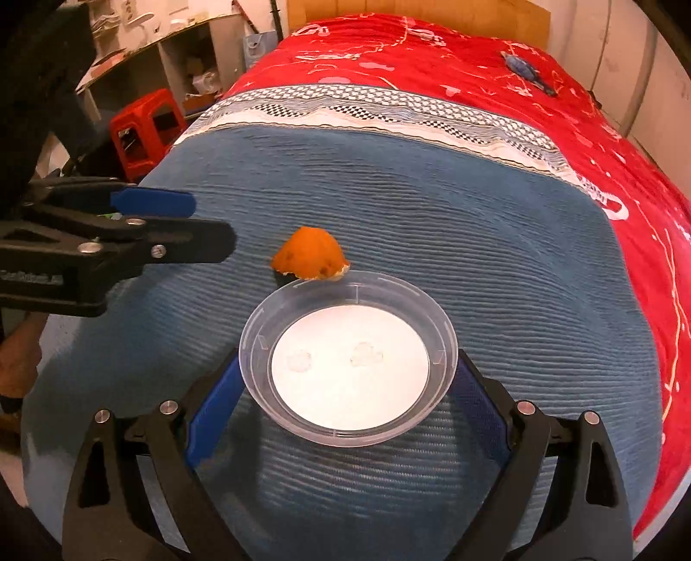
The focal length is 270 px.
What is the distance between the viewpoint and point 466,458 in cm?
9.5

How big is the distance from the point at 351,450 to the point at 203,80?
6.010 feet

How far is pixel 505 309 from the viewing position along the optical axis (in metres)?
0.143

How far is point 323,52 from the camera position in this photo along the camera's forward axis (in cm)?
61.2

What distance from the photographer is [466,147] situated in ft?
0.886

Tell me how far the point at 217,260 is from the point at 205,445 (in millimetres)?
76

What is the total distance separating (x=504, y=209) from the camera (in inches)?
8.14

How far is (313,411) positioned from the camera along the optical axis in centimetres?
10.1

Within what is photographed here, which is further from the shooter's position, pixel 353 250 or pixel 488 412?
pixel 353 250

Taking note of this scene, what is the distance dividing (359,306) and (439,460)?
9.0 centimetres

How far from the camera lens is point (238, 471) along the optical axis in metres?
0.098

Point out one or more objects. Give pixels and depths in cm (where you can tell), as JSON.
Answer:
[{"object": "clear plastic dish", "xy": [348, 358]}, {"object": "red stool", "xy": [147, 130], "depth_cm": 81.5}, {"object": "orange peel", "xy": [309, 255], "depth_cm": 14.2}]

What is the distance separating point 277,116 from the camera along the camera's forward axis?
311 millimetres

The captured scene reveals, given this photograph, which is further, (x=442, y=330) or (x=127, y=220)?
(x=442, y=330)

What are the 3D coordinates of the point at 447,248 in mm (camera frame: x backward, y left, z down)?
(-175, -69, -21)

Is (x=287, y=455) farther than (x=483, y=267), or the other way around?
(x=483, y=267)

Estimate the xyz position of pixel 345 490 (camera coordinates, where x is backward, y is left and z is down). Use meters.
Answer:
(-0.092, 0.001, 0.096)

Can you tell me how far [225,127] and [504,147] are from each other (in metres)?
0.378
